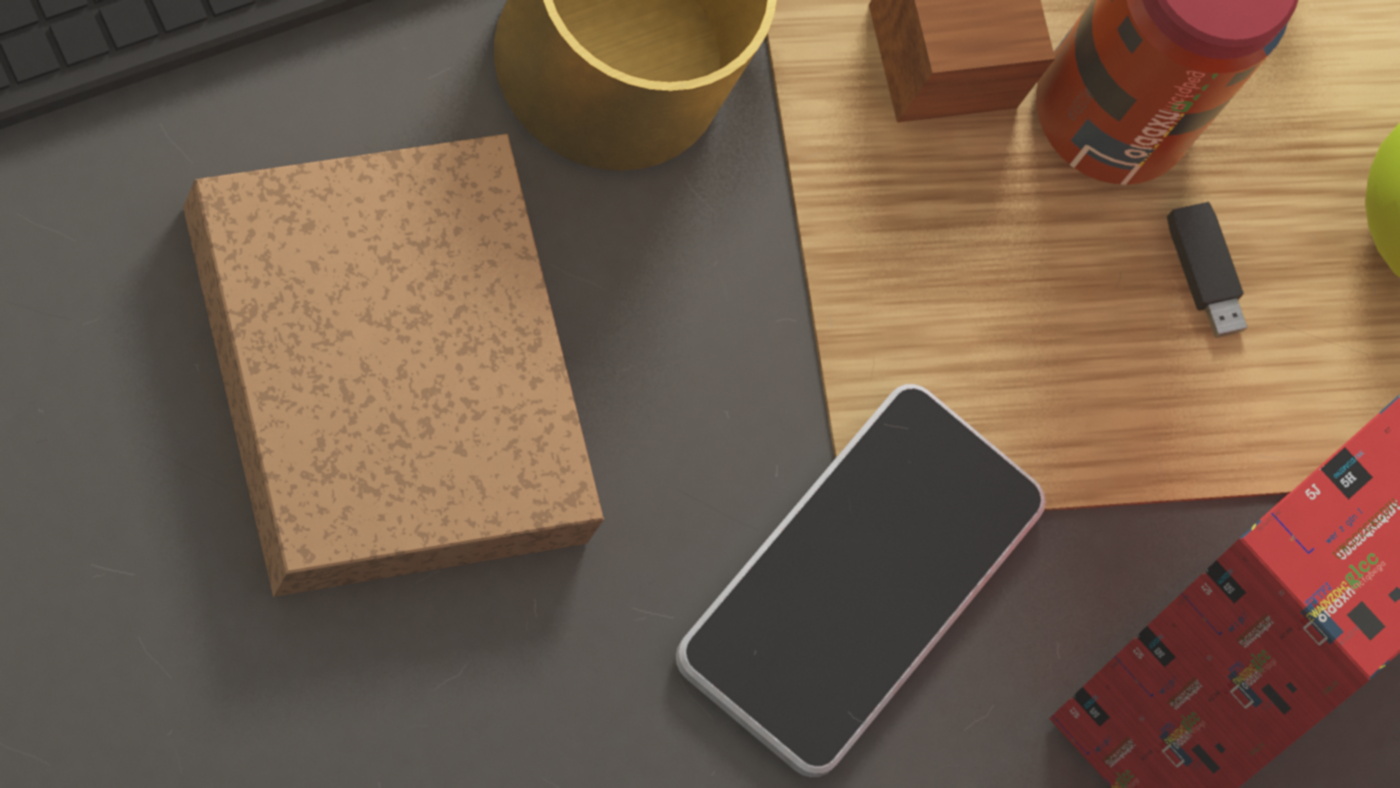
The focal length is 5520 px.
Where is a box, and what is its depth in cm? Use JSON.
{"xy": [391, 364], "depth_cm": 192.0}
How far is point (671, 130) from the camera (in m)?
1.97
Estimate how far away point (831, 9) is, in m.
2.04
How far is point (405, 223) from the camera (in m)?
1.94
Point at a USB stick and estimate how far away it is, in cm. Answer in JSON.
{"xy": [1208, 267], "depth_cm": 202.8}
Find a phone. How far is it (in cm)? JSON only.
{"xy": [860, 580], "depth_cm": 195.4}
